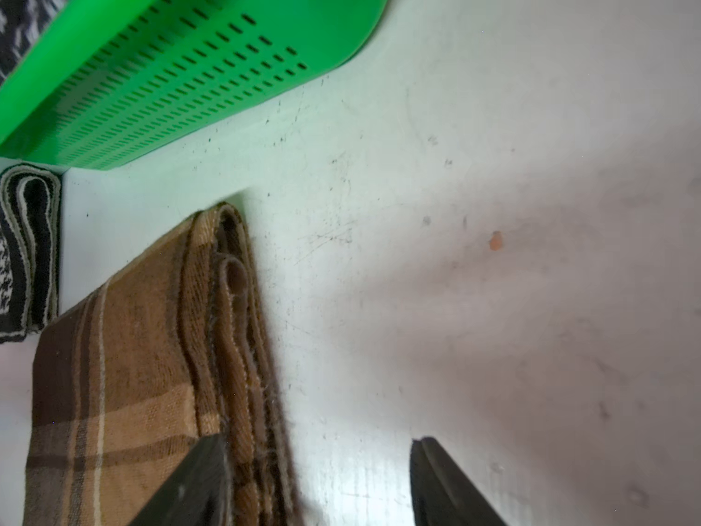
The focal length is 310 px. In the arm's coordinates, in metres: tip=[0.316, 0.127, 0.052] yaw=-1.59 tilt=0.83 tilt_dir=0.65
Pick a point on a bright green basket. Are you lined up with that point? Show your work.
Bright green basket: at (132, 72)
Going straight down, the gripper lands at: (383, 421)
Offset right in the picture ~ -0.083 m
Offset up in the picture ~ 0.139 m
Picture right, in the arm's axes = (cos(yaw), sin(yaw)) = (cos(-1.59), sin(-1.59)) = (-0.019, -1.000)
Picture up, in the arm's axes = (-sin(yaw), cos(yaw)) = (1.000, -0.019)
Move = offset right * picture right + offset up * picture up = -0.083 * (-0.019, -1.000) + 0.139 * (1.000, -0.019) = (0.141, 0.080) m
Goal = tip + move = (0.316, 0.127) + (0.141, 0.080) = (0.457, 0.207) m
Distance to move = sqrt(0.141**2 + 0.080**2) = 0.162 m
Lined up (within 0.02 m)? 0.162 >= 0.02, so no
